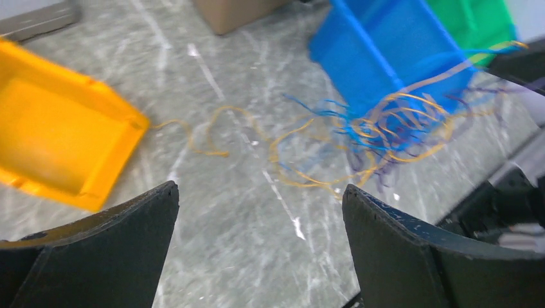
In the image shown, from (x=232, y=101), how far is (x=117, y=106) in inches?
6.13

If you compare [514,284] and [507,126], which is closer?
[514,284]

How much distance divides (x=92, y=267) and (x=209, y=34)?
409mm

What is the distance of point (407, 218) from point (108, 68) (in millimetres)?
400

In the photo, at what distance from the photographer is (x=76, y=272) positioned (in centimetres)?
7.1

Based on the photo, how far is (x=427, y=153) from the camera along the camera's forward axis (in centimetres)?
48.6

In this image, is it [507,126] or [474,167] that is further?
[507,126]

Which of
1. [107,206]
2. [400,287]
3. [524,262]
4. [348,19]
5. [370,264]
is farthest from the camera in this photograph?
[348,19]

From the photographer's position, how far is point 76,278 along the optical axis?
0.071 m

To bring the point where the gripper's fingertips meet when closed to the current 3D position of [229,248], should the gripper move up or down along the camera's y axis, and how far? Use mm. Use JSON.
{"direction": "down", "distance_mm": 100}

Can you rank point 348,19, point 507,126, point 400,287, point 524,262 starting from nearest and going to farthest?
point 524,262, point 400,287, point 348,19, point 507,126

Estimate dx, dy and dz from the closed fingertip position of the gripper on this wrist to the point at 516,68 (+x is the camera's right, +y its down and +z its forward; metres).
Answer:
(0.189, -0.082, 0.056)

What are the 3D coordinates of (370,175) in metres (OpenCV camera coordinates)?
(0.157, 0.031, 0.440)

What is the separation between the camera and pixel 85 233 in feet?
0.260

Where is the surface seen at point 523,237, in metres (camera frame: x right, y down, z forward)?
(0.444, 0.145, 0.484)

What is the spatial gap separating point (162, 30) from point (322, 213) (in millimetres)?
353

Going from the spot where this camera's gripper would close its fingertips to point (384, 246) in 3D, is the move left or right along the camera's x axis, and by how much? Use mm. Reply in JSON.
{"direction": "right", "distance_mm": 44}

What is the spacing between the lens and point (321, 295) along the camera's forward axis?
14.61 inches

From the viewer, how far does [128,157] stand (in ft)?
1.049

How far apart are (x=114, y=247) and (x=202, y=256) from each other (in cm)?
27.2

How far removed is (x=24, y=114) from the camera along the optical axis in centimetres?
32.0

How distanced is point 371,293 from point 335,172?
0.324 meters

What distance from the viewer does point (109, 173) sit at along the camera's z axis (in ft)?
0.987

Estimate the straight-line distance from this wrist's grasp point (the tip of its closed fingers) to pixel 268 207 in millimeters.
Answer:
237

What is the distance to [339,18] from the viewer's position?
37.6 cm

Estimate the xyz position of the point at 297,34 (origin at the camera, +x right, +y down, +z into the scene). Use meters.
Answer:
(0.043, -0.206, 0.470)

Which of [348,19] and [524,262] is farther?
[348,19]
